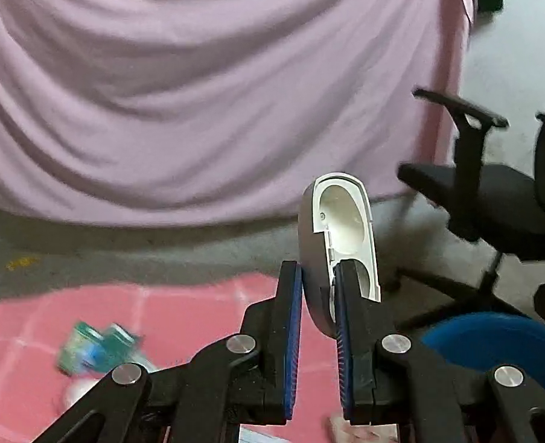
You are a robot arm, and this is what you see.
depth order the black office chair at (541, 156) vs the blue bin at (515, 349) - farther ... The black office chair.
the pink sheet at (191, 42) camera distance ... 87.8cm.
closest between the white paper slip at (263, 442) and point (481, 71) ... The white paper slip at (263, 442).
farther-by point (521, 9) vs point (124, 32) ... 14.0cm.
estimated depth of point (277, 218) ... 121.4cm.
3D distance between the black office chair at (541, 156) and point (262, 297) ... 53.4cm.
